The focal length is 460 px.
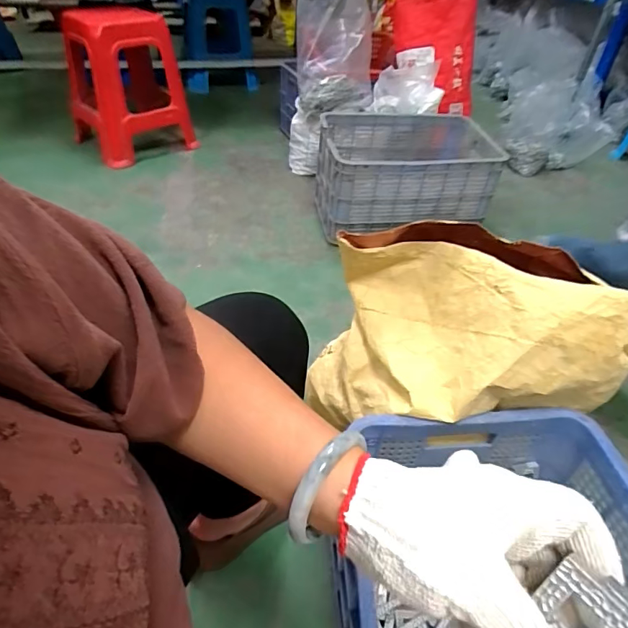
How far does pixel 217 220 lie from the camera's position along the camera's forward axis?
1461 mm

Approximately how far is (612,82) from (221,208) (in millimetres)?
2022

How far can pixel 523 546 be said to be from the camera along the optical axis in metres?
0.217

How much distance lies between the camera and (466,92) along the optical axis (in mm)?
1621

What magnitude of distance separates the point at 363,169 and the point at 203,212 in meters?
0.578

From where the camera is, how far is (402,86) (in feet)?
5.036

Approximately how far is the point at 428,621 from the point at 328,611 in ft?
0.463

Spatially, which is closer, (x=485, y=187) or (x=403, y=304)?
(x=403, y=304)

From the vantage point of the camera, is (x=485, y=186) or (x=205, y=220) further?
(x=205, y=220)

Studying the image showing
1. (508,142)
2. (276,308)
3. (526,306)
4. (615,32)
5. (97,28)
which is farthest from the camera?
(615,32)

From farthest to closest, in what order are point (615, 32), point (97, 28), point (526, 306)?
point (615, 32) → point (97, 28) → point (526, 306)

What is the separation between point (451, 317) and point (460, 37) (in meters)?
1.370

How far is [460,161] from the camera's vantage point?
49.73 inches

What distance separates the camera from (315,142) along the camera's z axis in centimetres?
167.4

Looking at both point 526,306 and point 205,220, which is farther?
point 205,220

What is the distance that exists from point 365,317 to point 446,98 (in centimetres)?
130.1

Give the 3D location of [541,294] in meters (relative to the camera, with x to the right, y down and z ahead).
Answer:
(0.280, -0.024, 0.558)

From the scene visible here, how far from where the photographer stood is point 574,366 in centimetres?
54.6

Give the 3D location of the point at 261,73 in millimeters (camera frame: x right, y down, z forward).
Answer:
(-280, -1294, 2443)

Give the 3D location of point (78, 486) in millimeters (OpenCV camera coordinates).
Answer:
(-102, 75, 198)

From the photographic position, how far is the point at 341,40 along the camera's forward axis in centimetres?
155.0

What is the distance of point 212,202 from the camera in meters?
1.596

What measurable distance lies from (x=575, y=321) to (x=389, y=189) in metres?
0.858
